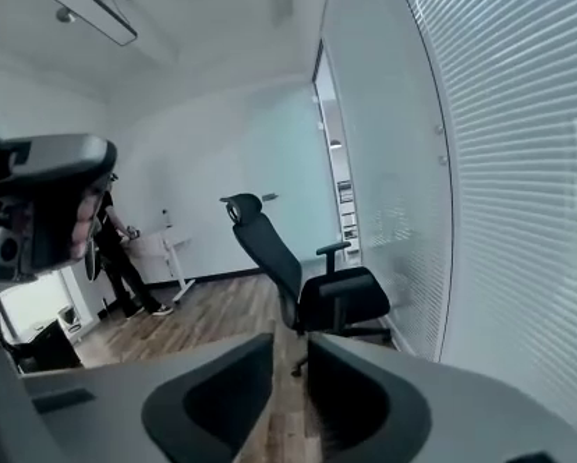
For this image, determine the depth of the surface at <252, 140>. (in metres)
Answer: 2.57 m
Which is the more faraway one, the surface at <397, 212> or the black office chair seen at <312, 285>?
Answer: The black office chair seen at <312, 285>
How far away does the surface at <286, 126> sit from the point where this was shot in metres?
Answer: 2.52 m
